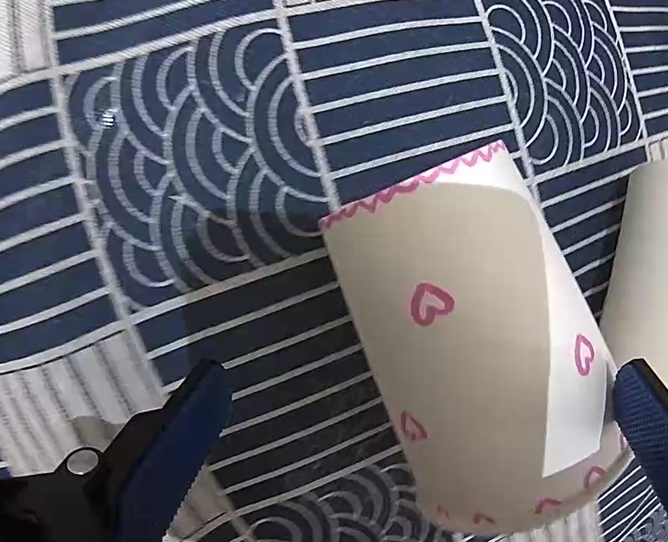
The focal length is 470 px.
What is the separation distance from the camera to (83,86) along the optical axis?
0.395ft

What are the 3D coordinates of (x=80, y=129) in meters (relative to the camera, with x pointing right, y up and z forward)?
(-0.078, 0.040, 0.122)

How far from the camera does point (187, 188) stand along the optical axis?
0.134 m

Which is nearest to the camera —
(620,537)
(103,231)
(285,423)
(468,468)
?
(468,468)

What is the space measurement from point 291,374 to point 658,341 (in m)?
0.124

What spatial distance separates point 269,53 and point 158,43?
35 millimetres

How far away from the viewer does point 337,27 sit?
0.451 feet

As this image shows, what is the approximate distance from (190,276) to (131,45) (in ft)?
0.238

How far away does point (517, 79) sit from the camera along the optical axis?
0.156 m

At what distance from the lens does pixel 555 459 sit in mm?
98

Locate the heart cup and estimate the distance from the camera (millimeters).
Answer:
(466, 346), 99 millimeters

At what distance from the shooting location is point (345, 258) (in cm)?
11.3

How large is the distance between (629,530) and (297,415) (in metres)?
0.228

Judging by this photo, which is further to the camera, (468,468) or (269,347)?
(269,347)

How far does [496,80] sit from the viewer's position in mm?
154

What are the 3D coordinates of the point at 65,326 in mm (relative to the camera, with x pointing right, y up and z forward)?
(-84, -18, 129)

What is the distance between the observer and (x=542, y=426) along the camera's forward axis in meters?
0.097

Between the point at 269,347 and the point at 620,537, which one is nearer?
the point at 269,347
